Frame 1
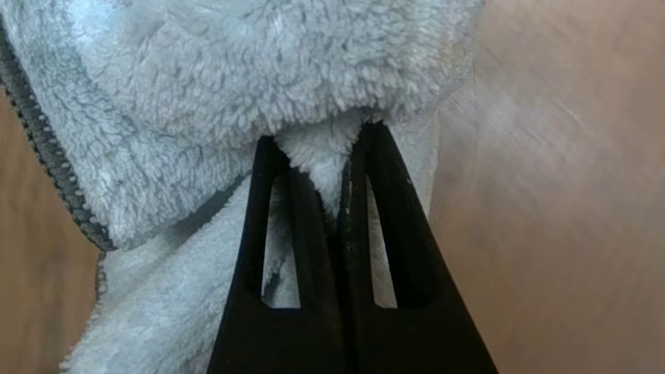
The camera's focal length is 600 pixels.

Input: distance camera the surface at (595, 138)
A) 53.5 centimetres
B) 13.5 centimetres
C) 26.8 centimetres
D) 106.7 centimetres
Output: C
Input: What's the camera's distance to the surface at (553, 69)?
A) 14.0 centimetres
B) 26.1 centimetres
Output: B
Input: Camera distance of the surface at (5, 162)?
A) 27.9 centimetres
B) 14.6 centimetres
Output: A
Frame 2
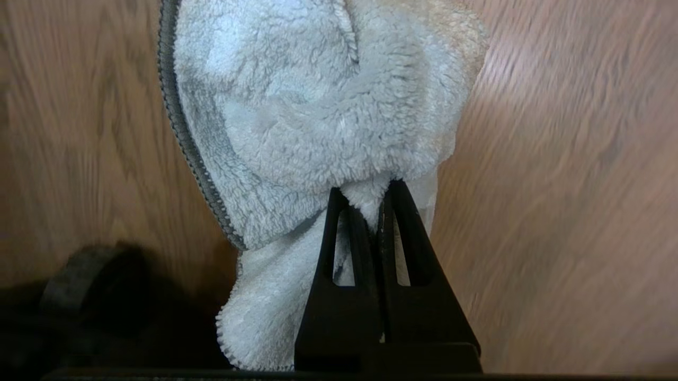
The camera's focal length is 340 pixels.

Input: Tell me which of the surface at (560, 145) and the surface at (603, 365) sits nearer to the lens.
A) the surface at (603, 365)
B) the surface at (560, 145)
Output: B
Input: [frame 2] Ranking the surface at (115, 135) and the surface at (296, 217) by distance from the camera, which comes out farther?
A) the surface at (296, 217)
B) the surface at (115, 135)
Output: B
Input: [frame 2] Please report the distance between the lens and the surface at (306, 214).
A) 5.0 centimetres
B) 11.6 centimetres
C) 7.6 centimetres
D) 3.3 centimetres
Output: B
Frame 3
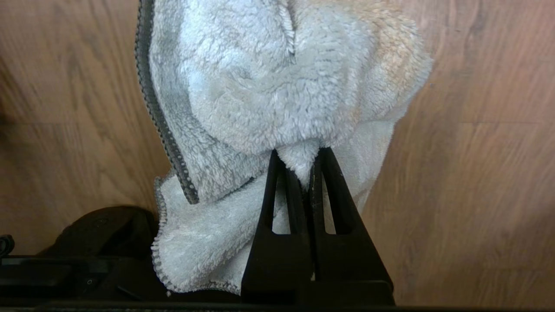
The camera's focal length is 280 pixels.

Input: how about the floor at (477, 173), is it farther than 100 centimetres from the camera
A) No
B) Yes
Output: A
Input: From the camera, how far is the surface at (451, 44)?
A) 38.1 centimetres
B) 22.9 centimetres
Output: A
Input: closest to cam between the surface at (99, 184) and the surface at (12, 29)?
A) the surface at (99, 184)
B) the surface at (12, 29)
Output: B
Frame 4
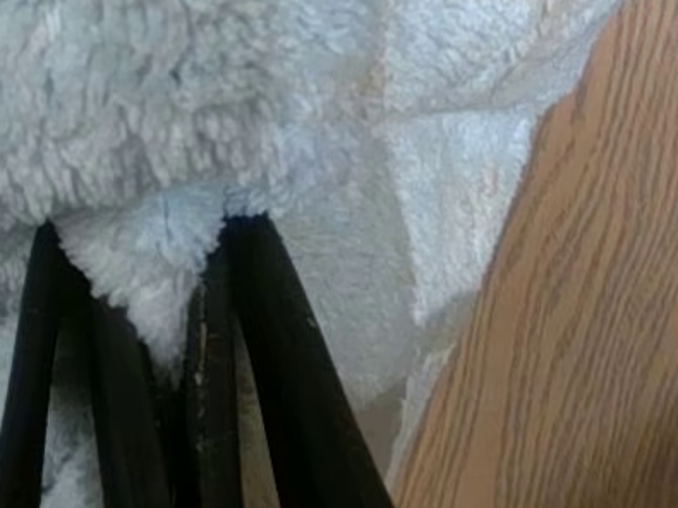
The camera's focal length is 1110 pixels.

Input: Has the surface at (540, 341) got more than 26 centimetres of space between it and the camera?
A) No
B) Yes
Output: B
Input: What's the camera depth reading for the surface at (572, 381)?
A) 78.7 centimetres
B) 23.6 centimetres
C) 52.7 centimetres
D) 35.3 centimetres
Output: C
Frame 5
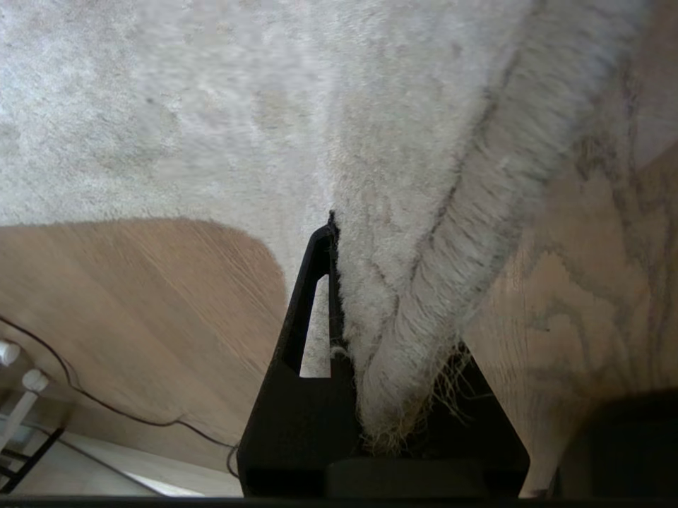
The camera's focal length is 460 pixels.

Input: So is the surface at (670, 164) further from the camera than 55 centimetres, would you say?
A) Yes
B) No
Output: B
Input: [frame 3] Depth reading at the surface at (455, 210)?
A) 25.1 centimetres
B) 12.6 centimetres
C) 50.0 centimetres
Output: C
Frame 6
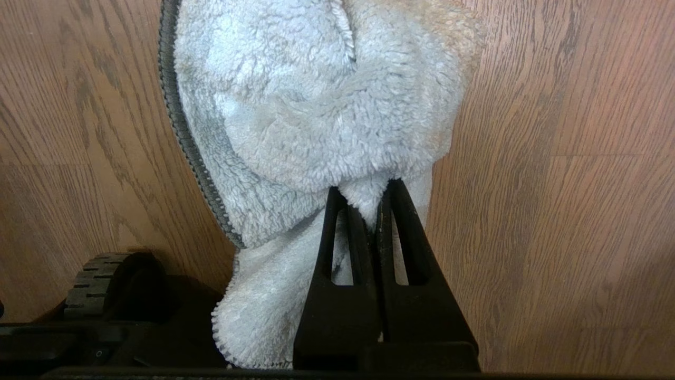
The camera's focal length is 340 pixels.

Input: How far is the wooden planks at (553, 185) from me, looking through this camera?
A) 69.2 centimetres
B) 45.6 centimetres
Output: B
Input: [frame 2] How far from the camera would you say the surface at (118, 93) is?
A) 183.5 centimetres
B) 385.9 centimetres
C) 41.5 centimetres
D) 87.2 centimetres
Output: C
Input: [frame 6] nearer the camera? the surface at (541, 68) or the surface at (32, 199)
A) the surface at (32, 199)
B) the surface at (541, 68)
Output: B
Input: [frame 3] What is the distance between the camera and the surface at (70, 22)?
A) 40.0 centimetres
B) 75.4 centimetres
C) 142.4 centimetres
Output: A
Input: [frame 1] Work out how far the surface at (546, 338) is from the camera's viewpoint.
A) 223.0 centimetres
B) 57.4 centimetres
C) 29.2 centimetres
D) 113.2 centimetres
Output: C
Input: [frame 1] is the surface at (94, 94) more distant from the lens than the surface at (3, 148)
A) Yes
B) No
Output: B
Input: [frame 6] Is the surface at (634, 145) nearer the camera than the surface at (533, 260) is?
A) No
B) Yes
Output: B
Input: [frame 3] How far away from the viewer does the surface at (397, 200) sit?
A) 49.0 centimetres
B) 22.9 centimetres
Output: A
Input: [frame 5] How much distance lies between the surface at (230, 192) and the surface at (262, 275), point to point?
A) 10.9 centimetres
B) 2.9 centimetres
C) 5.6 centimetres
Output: A
